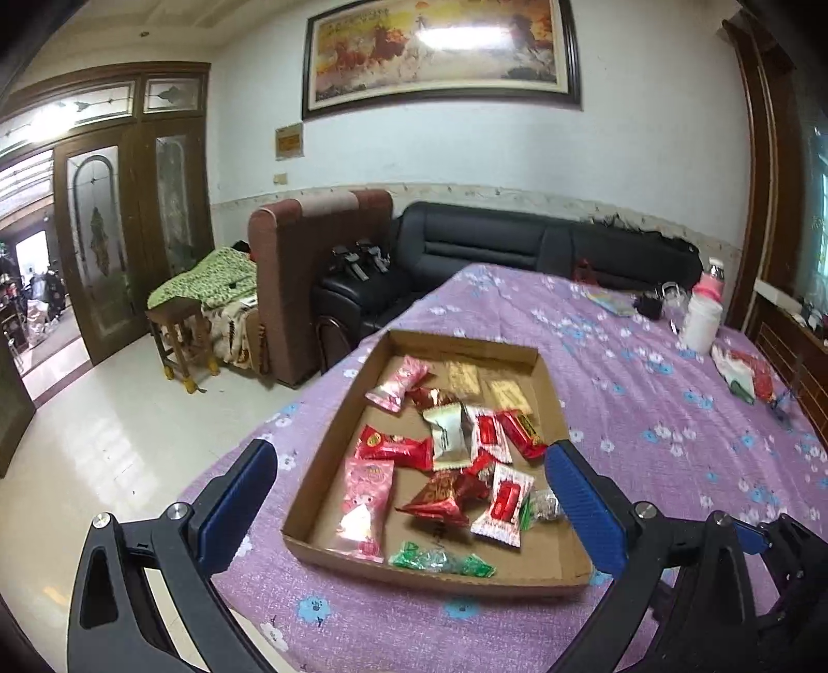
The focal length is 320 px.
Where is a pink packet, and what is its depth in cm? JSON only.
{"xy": [357, 536], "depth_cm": 19.2}
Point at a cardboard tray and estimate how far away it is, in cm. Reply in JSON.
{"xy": [550, 564], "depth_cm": 18.4}
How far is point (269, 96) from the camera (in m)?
1.848
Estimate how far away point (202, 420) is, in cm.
134.7
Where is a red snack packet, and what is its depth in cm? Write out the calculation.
Location: (375, 444)
Opposite edges: (357, 441), (432, 455)
Span in pixels = sqrt((432 - 357)**2 + (455 - 441)**2) = 76 px
Actual span ~ 6.8 cm
Distance from the camera = focal length * actual span / span in pixels = 320 * 6.8 / 76 = 28.6 cm
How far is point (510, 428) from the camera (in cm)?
29.9
